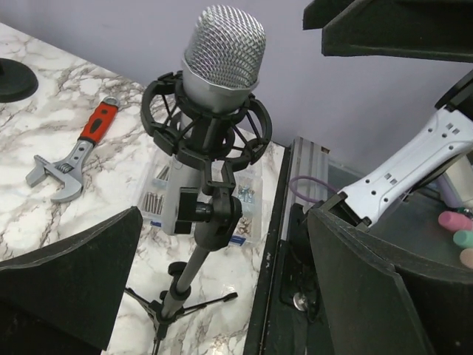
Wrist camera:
Q1. If the frame were rotated by two half-turns, where would the red-handled wrench at (66, 170) sit relative to the silver handheld microphone at (222, 59), left or right?
A1. left

Q2. If the silver handheld microphone at (222, 59) got shoved toward the red-handled wrench at (66, 170), would it move to the right from the camera's view?
A2. no

Q3. Compared with the red-handled wrench at (66, 170), does the silver handheld microphone at (222, 59) need the focus ring turned more toward infinity?
A3. no

Q4. With y measured upward from the image's bottom edge, is the y of the red-handled wrench at (66, 170) greater than the y of the silver handheld microphone at (222, 59)?
A4. no

